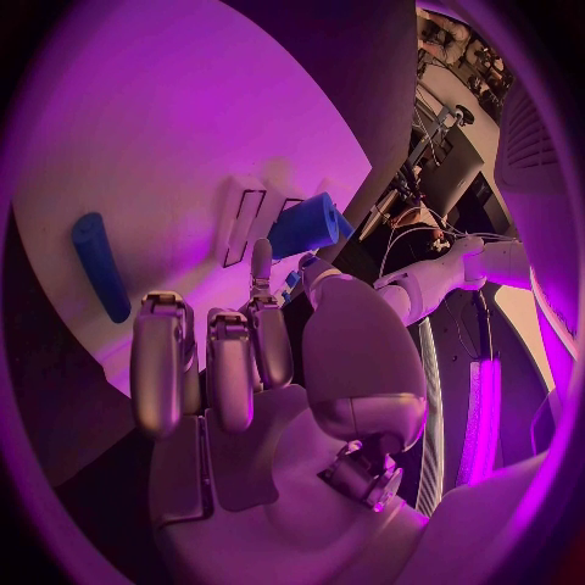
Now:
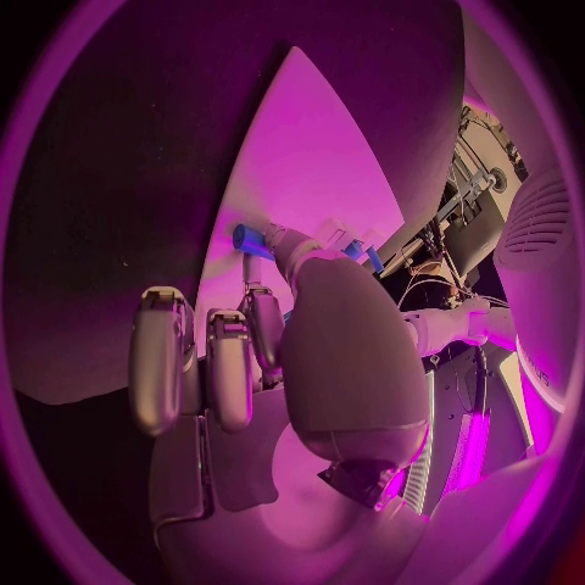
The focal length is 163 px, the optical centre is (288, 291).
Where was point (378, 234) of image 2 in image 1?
[338, 188]
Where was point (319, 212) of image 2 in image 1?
[200, 175]
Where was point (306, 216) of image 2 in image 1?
[174, 192]
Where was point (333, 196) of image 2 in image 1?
[212, 138]
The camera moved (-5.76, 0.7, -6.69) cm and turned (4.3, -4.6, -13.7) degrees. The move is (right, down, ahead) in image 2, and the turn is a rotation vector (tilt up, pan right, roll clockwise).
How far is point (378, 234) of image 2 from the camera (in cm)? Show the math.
Same point in image 1: (338, 188)
Lens distortion: too large to triangulate
Depth: about 26.9 cm
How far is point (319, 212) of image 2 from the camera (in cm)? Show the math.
Same point in image 1: (200, 175)
Lens distortion: too large to triangulate
Depth: about 14.4 cm
